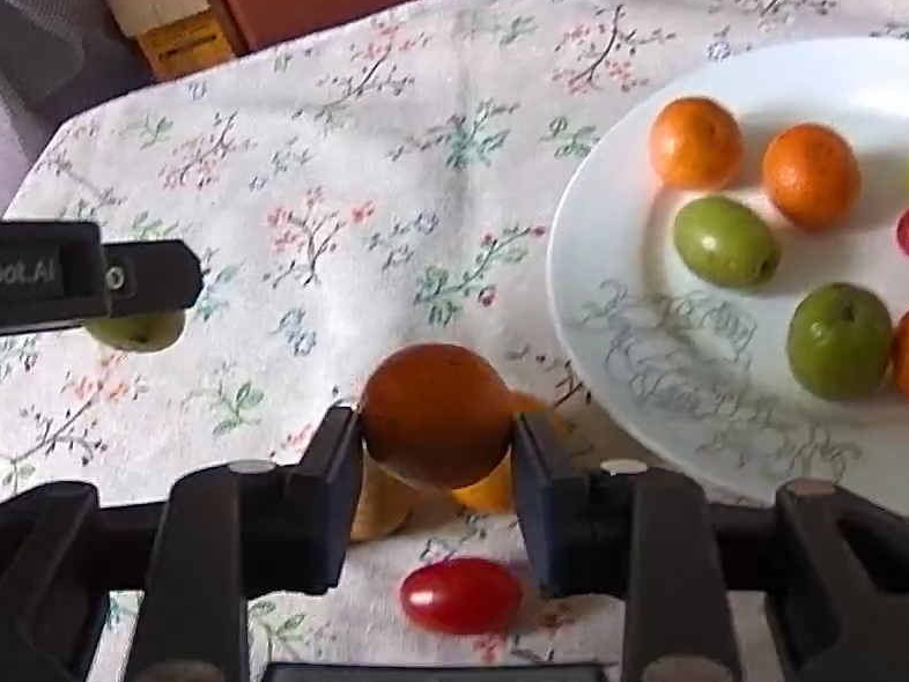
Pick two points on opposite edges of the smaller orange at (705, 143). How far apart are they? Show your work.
True span ≈ 3.2 cm
Edges: (650, 143), (743, 143)
Span in pixels = 743 - 650 = 93 px
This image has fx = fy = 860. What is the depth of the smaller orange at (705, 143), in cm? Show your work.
Depth = focal length * true span / span in pixels = 860 * 3.2 / 93 = 29.6 cm
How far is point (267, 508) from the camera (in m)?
0.099
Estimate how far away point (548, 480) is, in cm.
10.4
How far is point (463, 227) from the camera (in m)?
0.323
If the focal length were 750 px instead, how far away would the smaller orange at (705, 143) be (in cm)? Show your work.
Depth = focal length * true span / span in pixels = 750 * 3.2 / 93 = 25.8 cm
